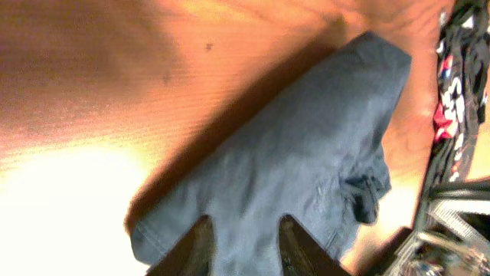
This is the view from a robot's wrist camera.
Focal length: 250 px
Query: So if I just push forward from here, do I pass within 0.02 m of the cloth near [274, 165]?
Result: no
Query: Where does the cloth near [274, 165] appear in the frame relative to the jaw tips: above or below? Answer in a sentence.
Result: In the frame, the cloth near [274, 165] is above the jaw tips.
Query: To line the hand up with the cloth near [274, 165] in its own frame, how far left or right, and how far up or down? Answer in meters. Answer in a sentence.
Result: The gripper should go 0.020 m to the right and 0.023 m down.
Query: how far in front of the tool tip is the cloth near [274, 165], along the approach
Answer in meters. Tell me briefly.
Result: Roughly 0.080 m ahead of the tips.
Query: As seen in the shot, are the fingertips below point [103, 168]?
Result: Yes.
